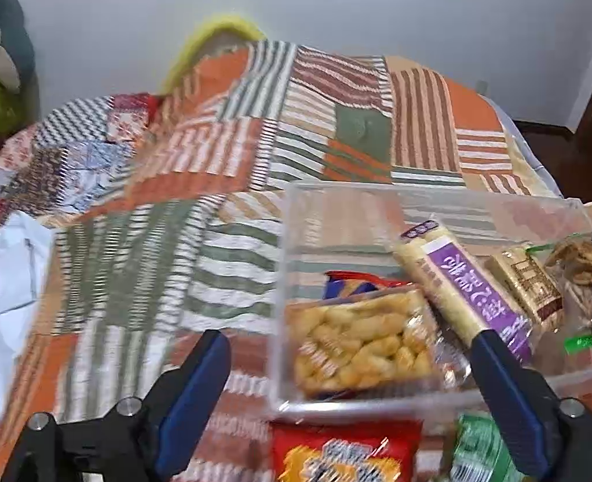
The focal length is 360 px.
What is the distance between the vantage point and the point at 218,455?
19.3 centimetres

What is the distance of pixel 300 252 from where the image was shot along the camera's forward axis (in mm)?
299

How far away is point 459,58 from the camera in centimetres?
141.7

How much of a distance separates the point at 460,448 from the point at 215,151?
0.433 metres

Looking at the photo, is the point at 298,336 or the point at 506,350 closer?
the point at 506,350

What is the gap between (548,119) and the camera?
1726mm

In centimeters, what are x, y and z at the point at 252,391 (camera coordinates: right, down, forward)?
(-3.2, 10.1, 22.5)

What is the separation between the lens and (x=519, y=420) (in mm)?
65

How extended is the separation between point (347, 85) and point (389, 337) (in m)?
0.549

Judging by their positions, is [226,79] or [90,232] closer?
[90,232]

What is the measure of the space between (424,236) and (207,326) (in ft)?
0.549

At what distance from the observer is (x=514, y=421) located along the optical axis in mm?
68

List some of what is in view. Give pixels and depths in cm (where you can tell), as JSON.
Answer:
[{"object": "puffed-snack bag", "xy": [360, 343], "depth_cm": 16.6}, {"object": "clear plastic bin", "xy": [572, 207]}, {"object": "green pack", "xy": [485, 468], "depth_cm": 14.4}, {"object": "purple-label pack", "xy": [467, 288], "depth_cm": 20.1}, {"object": "patchwork bedspread", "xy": [247, 155], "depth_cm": 46.0}]

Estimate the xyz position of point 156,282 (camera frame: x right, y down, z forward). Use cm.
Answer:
(-10.9, 3.1, 26.1)

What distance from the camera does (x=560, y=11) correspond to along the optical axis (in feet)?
3.852

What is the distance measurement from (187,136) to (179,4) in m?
1.004

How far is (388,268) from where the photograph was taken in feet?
0.927

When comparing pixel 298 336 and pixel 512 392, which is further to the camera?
pixel 298 336
